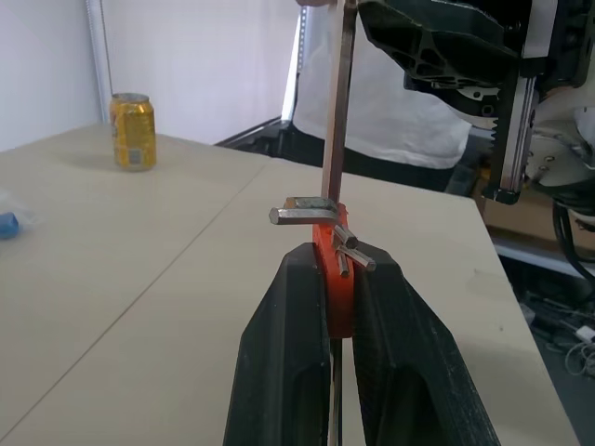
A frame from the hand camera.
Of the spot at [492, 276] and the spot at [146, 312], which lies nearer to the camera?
the spot at [146, 312]

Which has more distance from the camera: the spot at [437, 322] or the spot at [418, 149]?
the spot at [418, 149]

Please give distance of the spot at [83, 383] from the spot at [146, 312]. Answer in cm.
about 7.8 centimeters

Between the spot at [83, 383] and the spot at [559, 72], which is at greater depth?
the spot at [83, 383]

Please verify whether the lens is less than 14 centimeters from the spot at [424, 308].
yep

